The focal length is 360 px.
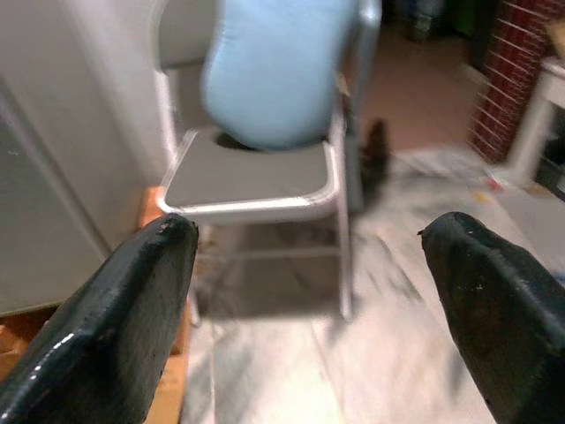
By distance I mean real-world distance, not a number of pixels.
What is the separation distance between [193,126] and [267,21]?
0.350 m

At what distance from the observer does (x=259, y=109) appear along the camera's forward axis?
0.815 m

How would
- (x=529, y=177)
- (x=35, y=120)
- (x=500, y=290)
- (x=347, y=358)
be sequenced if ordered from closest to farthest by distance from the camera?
(x=500, y=290)
(x=35, y=120)
(x=347, y=358)
(x=529, y=177)

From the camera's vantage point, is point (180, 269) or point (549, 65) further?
point (549, 65)

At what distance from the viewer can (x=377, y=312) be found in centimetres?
93.7

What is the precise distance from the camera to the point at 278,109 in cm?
80.8

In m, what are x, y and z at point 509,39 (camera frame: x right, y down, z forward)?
(0.709, -0.527, 1.114)

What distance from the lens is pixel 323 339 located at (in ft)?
2.956

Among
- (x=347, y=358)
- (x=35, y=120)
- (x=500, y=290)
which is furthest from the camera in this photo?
(x=347, y=358)

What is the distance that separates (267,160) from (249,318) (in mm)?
437

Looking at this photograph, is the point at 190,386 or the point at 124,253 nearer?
the point at 124,253

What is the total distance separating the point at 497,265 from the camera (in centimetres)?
7.0

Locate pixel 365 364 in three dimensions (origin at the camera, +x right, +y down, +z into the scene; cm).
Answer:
(19.5, 37.1, 84.7)

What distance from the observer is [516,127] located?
1.210 metres

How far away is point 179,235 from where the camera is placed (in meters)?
0.086

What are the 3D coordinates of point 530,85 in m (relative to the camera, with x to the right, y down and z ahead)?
(0.769, -0.382, 1.109)

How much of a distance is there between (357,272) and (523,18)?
89.3 centimetres

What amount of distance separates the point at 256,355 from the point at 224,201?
16.55 inches

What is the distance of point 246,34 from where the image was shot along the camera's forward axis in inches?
30.47

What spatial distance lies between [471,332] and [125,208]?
96.6cm

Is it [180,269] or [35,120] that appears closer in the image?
[180,269]

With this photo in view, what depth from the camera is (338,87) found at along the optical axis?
2.646ft

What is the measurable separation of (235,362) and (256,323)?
112mm
